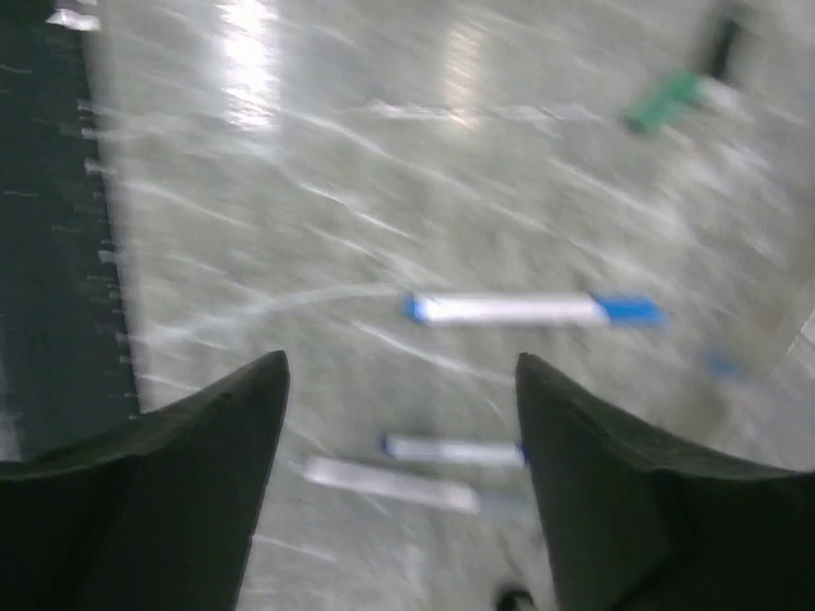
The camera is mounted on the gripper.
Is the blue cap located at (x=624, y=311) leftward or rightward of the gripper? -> right
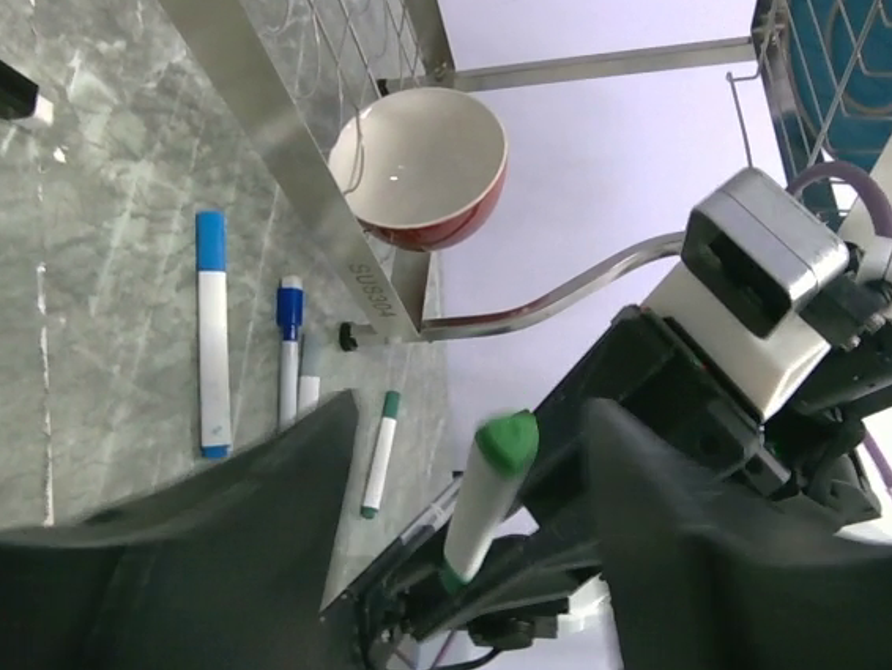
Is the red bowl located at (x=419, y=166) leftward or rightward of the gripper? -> left
